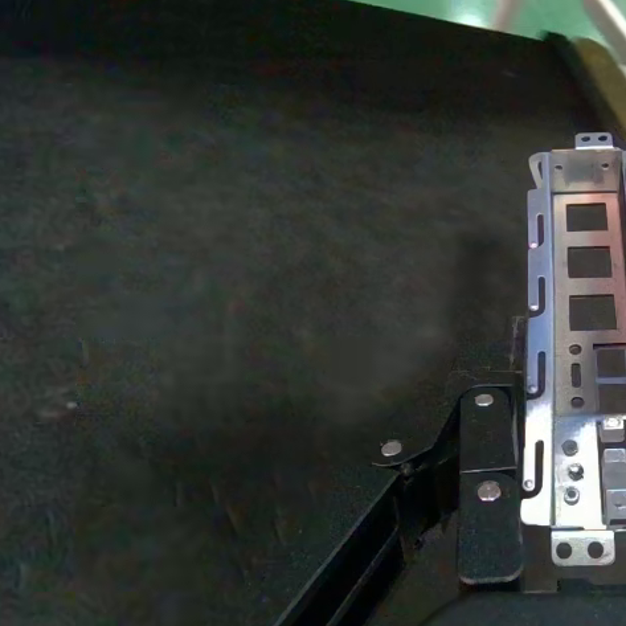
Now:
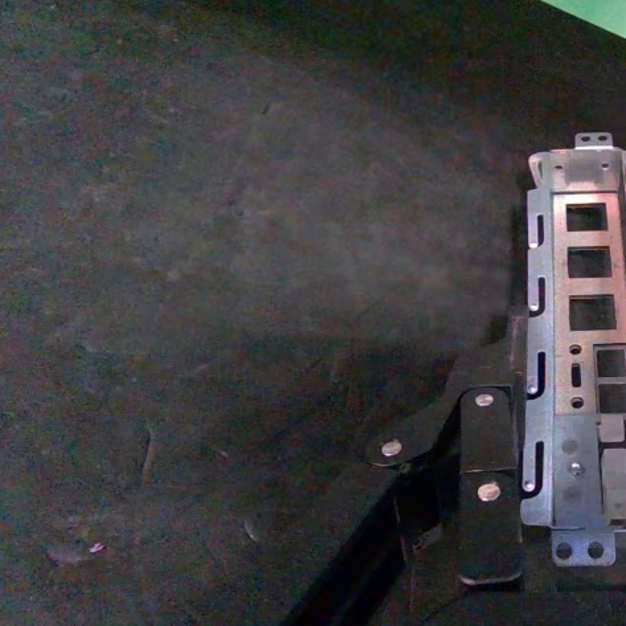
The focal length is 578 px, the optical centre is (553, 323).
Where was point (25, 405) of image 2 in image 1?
out of view
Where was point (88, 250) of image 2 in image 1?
out of view
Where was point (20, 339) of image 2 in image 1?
out of view
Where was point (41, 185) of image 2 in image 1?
out of view
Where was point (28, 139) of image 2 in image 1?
out of view
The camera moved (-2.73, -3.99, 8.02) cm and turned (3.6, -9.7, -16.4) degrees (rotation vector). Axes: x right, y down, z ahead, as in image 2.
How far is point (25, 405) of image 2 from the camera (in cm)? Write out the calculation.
Same point in image 1: out of view, so can't triangulate
Estimated depth ≈ 11.6 cm
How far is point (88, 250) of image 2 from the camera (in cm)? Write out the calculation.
Same point in image 1: out of view, so can't triangulate
Estimated depth ≈ 13.1 cm
